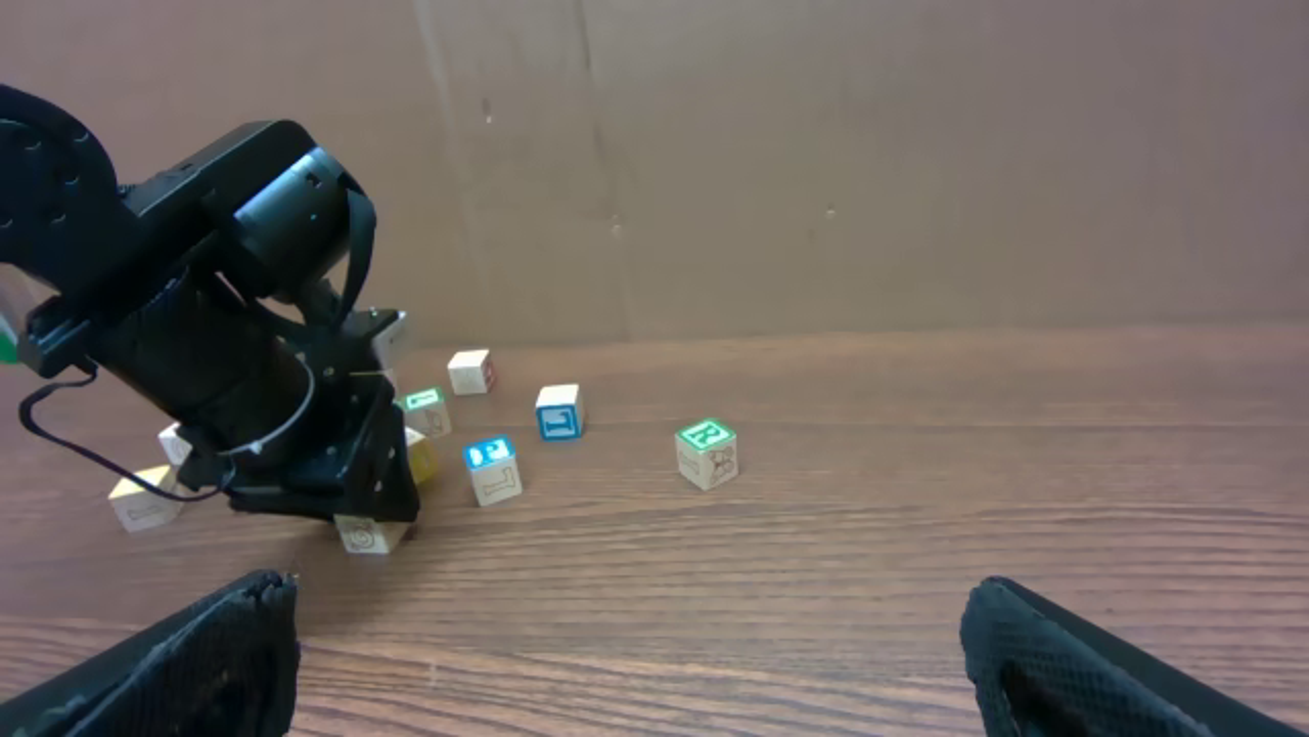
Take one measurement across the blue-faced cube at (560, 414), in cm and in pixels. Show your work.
True size ≈ 4.0 cm
Opposite edges: (560, 385), (560, 439)
Size in the image = 439 - 385 = 54 px
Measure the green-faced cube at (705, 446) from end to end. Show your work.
True size ≈ 3.9 cm
Opposite edges: (696, 425), (720, 481)
Size in the image = √((720 - 696)² + (481 - 425)²) = 61 px
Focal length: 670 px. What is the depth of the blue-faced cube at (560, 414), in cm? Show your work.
Depth = focal length · true size / size in the image = 670 · 4.0 / 54 = 49.6 cm
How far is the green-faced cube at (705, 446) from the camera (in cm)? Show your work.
Depth = focal length · true size / size in the image = 670 · 3.9 / 61 = 42.8 cm
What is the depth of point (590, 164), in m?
0.587
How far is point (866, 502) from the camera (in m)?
0.394
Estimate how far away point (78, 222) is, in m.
0.238
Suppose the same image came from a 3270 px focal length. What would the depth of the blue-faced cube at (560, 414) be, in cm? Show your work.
Depth = focal length · true size / size in the image = 3270 · 4.0 / 54 = 242.2 cm
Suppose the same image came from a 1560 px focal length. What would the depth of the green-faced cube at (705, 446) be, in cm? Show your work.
Depth = focal length · true size / size in the image = 1560 · 3.9 / 61 = 99.7 cm
